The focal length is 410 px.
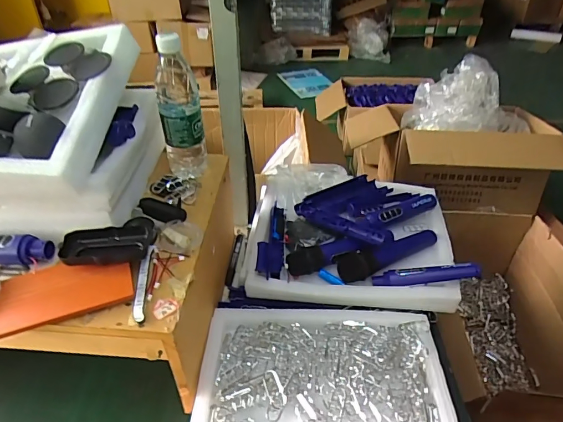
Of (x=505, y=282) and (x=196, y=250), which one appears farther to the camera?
(x=505, y=282)

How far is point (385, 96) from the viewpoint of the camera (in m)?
2.601

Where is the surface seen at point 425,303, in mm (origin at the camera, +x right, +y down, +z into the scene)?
(238, 152, 683)

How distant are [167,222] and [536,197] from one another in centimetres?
140.3

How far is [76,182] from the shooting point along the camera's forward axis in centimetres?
49.3

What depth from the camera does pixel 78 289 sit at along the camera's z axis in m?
0.509

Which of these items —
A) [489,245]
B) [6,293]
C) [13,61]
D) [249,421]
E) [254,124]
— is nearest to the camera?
[6,293]

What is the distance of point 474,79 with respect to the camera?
156.3cm

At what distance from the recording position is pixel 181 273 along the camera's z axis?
545 mm

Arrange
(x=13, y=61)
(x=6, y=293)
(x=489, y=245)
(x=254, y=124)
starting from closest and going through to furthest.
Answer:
(x=6, y=293) < (x=13, y=61) < (x=489, y=245) < (x=254, y=124)

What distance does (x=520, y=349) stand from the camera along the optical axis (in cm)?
116.6

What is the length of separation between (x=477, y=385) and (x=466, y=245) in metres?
0.508

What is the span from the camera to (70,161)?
482mm

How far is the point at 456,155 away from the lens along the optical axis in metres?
1.334

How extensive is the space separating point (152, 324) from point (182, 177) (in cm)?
29.3

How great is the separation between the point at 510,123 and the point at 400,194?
1.052m

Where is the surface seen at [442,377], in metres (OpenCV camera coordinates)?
(0.234, 0.242, 0.603)

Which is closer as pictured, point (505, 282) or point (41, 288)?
point (41, 288)

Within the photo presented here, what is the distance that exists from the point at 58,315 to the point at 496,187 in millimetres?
1464

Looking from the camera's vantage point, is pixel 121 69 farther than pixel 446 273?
No

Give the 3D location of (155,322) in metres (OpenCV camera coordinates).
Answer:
(-0.147, 0.130, 0.485)

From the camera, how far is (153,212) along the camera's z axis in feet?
2.032

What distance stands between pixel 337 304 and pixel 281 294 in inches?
3.78
